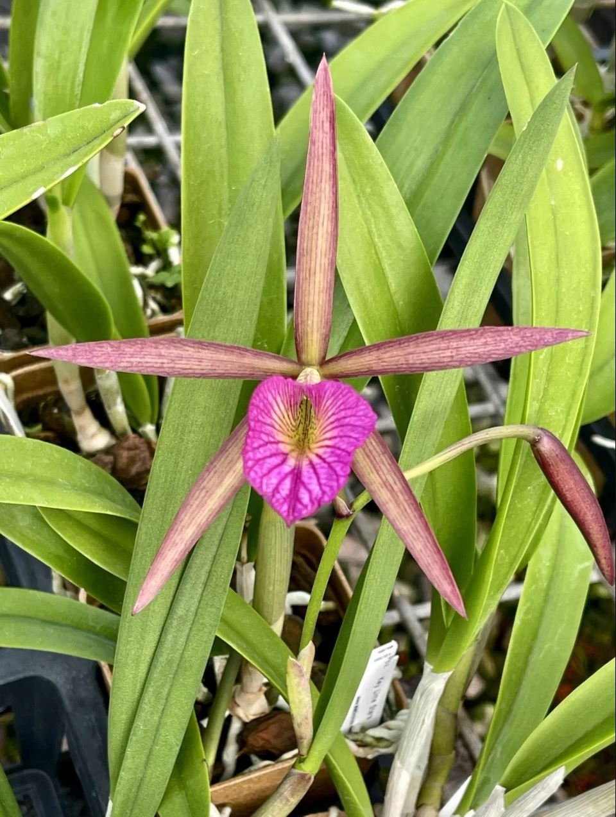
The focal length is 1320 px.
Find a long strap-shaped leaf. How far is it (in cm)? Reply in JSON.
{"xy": [437, 401], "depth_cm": 28.3}
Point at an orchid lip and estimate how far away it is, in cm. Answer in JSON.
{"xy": [303, 442], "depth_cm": 25.4}
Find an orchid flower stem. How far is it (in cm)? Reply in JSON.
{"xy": [366, 497], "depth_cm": 26.5}
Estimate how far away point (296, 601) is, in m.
0.395
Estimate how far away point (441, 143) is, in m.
0.331
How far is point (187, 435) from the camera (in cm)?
28.4
